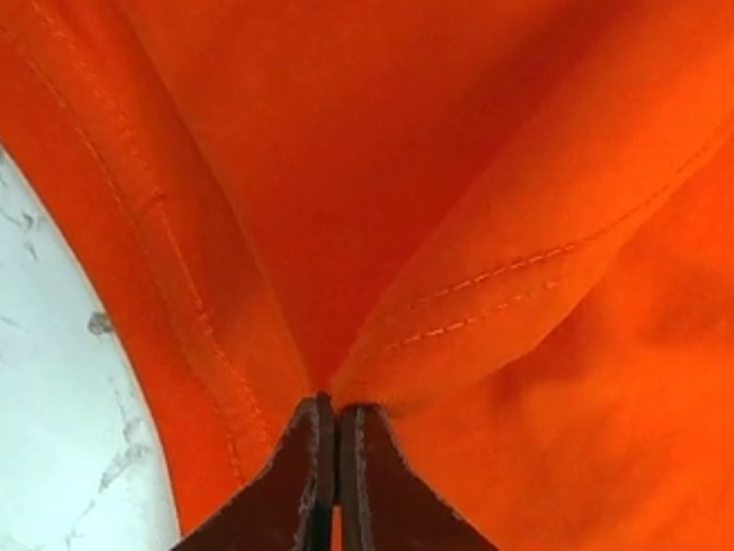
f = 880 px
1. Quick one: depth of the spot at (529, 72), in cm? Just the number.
20.0
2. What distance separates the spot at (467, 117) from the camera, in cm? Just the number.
20.2
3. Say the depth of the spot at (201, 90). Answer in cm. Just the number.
19.7
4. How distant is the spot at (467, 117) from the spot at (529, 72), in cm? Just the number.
1.7
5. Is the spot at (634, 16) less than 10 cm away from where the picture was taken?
No.
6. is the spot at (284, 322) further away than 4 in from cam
Yes.
